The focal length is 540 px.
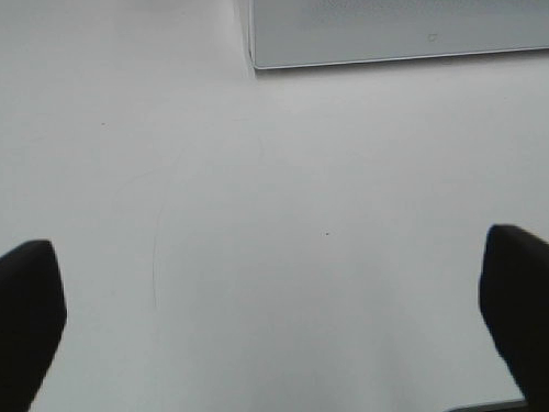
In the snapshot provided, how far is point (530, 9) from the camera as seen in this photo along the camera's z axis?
528 millimetres

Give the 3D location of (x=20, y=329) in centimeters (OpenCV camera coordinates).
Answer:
(-4.7, 2.3, 10.4)

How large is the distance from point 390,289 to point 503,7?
31.3cm

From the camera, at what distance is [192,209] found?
45.5 cm

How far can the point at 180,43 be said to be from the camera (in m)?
0.59

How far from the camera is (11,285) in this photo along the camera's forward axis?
101 mm

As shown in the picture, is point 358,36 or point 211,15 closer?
point 358,36

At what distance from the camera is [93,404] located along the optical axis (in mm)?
363

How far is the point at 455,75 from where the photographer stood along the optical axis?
0.56 m

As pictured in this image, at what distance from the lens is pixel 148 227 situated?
0.44 meters

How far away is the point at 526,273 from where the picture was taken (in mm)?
106

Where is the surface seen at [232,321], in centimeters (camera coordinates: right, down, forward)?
(-3.0, 8.2, 39.6)

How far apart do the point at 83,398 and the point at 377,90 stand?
0.38 meters

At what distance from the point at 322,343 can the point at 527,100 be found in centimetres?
33.0

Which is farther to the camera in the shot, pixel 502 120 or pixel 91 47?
pixel 91 47

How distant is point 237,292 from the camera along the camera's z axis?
41.0 centimetres

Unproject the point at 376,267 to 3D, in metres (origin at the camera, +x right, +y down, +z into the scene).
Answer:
(0.078, 0.047, 0.423)

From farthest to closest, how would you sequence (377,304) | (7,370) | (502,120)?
(502,120)
(377,304)
(7,370)

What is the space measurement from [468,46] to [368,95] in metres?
0.12

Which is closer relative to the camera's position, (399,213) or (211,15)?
(399,213)

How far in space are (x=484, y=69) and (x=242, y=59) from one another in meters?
0.26

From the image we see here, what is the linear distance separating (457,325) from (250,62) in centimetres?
33.7

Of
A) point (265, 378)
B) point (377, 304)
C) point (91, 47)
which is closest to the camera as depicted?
point (265, 378)
